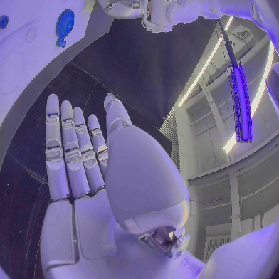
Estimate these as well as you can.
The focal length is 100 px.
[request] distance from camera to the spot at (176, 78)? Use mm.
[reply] 1056 mm
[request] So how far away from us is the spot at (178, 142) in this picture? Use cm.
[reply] 187.0 cm
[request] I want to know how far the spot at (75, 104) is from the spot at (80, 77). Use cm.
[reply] 31.5 cm
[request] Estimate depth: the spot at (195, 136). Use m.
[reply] 2.730 m
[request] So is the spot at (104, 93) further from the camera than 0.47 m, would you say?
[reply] Yes
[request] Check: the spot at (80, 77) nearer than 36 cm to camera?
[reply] No
